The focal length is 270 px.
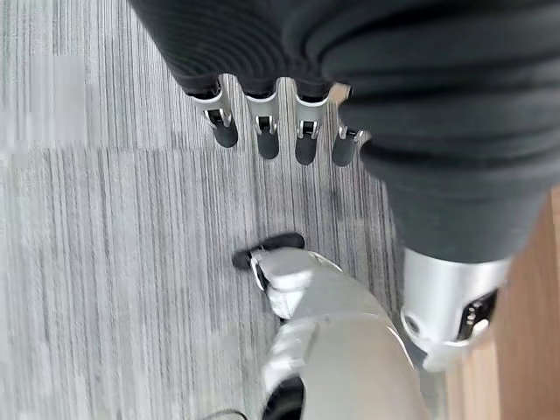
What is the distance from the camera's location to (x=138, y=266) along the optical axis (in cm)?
61.7

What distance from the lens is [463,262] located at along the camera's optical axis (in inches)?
2.79

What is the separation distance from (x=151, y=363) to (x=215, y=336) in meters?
0.15

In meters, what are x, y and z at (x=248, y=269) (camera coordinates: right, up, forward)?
(-0.091, -0.103, 0.655)

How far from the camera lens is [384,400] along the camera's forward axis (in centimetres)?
17.9

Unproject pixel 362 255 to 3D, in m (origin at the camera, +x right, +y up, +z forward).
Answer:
(0.198, -0.075, 0.705)

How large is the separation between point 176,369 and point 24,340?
0.32m

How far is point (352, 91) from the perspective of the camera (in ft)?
0.21

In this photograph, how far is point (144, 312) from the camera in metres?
0.61

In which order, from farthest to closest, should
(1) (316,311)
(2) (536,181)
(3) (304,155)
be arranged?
(1) (316,311) > (3) (304,155) > (2) (536,181)

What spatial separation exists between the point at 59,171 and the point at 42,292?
263 millimetres

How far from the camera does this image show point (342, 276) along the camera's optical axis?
33.1 centimetres

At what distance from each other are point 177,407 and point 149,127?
63.7 centimetres

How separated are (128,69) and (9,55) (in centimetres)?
24.9

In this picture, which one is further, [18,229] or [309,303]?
[18,229]

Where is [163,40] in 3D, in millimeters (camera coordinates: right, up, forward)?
(-33, 50, 73)

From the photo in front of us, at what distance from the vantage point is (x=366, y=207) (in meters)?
0.71

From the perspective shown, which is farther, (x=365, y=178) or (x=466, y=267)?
(x=365, y=178)

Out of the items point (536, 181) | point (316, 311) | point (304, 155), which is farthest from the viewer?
point (316, 311)

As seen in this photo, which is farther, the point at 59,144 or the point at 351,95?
the point at 59,144

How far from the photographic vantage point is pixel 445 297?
0.259 feet

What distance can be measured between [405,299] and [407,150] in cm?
5.3

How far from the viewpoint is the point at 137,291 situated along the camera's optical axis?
0.61 metres
